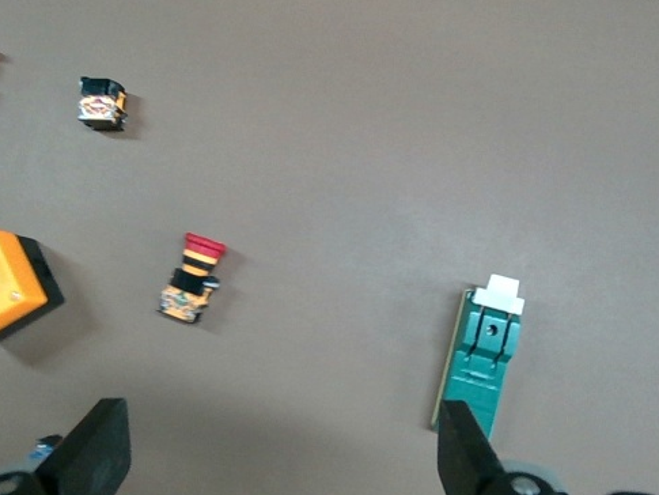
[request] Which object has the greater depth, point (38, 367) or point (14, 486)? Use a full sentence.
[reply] Of point (38, 367) and point (14, 486), the one with the larger depth is point (38, 367).
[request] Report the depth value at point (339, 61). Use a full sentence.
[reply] The camera's distance to point (339, 61) comes out to 50.3 cm.
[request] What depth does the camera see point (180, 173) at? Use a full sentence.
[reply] Along the camera's viewing axis, point (180, 173) is 49.7 cm out.
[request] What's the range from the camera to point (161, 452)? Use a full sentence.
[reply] Relative to the camera, point (161, 452) sits at a depth of 46.5 cm.
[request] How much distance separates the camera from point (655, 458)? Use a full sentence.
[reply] The distance between the lens and point (655, 458) is 44.0 cm.
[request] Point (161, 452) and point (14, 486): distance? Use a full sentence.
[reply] Measured point to point, point (161, 452) and point (14, 486) are 39.4 cm apart.
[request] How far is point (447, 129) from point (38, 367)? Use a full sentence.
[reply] A string stretched from point (447, 129) to point (38, 367) would measure 43.6 cm.
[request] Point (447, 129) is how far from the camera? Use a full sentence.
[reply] The camera sees point (447, 129) at a depth of 48.7 cm.
